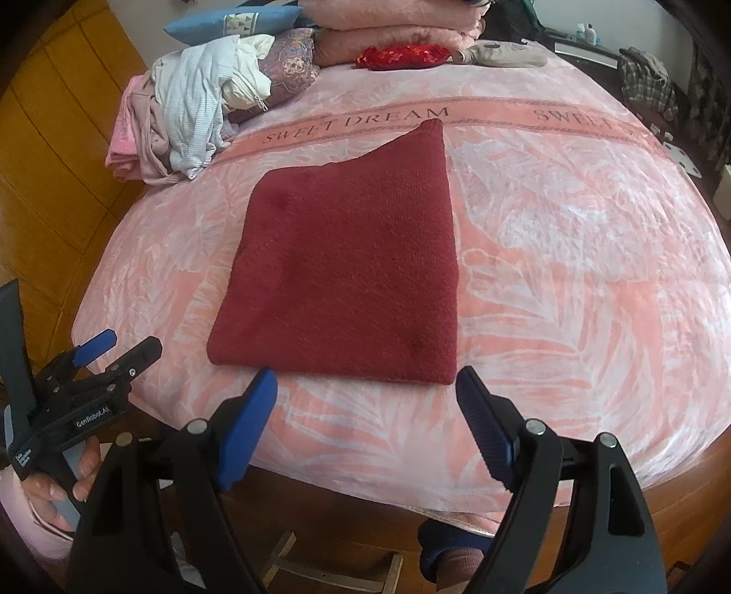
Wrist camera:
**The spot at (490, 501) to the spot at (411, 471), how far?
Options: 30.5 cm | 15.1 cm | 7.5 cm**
7.5 cm

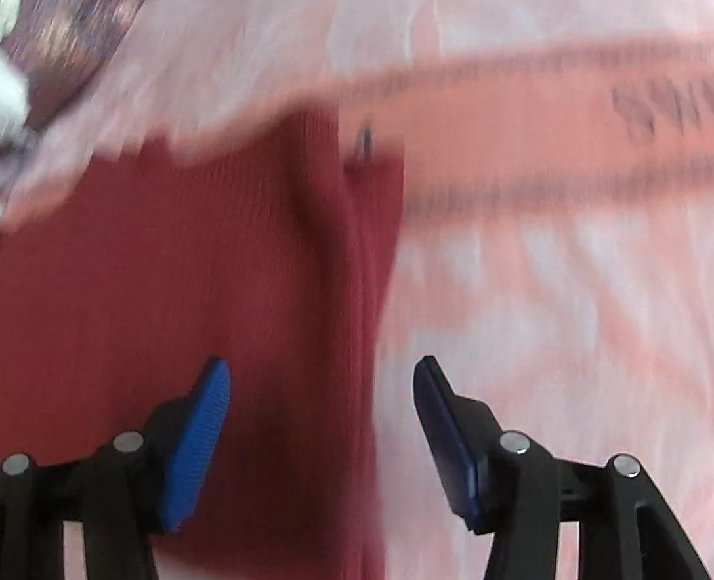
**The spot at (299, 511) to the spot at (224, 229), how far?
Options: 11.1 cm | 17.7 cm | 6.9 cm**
17.7 cm

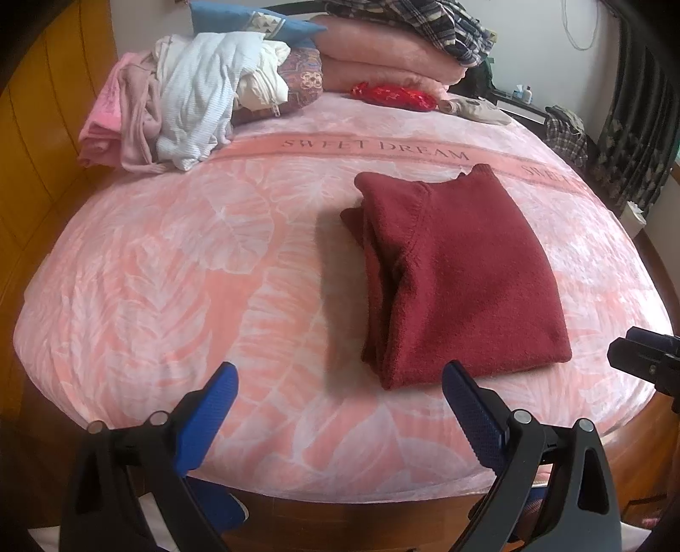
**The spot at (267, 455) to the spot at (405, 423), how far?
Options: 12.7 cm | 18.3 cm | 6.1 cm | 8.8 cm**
12.7 cm

